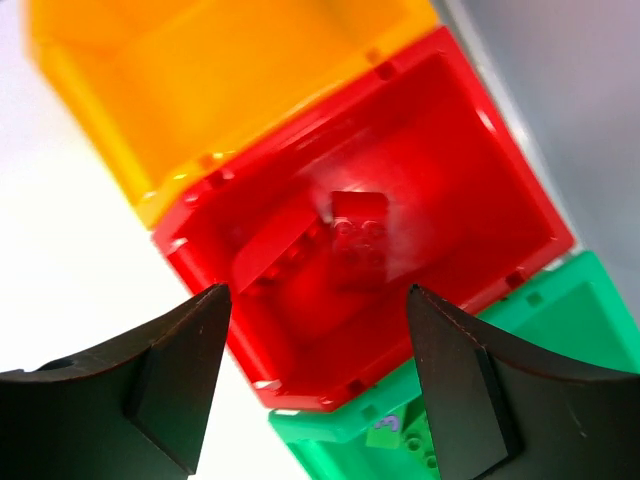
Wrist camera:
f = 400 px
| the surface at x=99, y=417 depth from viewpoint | 2.5 in |
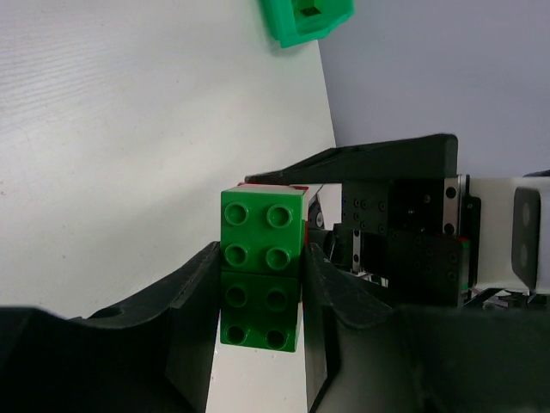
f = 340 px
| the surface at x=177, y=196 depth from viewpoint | 14.9 in |
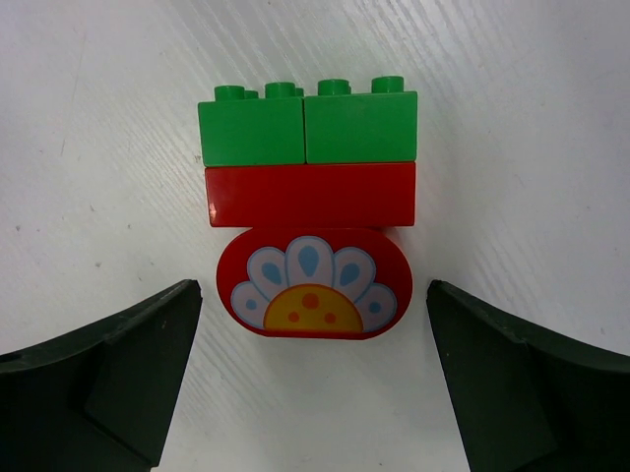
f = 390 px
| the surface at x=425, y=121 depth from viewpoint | 5.3 in |
